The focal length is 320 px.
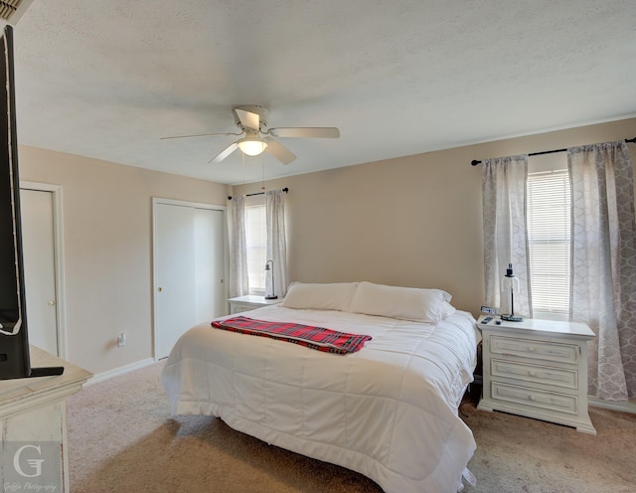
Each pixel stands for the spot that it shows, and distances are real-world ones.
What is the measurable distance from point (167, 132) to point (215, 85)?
3.38ft

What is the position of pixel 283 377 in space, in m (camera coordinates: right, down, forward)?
(-0.22, 0.83, 2.03)

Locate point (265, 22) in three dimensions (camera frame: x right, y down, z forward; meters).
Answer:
(-0.24, -1.04, 1.48)

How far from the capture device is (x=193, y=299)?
15.2 feet

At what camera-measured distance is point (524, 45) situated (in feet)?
5.54

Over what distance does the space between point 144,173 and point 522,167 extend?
424 centimetres

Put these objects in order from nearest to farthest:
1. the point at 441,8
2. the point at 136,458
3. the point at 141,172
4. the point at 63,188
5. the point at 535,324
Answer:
the point at 441,8 < the point at 136,458 < the point at 535,324 < the point at 63,188 < the point at 141,172

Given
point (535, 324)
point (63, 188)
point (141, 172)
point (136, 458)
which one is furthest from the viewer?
point (141, 172)

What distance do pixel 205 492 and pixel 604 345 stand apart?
3.21 m

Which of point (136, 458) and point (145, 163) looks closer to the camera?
point (136, 458)

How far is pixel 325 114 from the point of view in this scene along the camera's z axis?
2.51 meters

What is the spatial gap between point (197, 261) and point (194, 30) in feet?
11.9

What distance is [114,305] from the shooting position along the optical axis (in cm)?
369

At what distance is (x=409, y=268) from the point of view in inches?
144

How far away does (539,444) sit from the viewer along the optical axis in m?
2.25

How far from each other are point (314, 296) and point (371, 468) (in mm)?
1967

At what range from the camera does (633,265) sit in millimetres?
2598

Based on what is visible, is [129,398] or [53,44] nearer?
[53,44]

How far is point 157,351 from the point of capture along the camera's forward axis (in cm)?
411

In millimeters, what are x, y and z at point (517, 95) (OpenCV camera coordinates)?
(1420, -1073, 2268)

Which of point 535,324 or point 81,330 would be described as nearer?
point 535,324

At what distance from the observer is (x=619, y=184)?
2650 millimetres

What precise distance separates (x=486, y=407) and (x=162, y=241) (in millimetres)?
4075
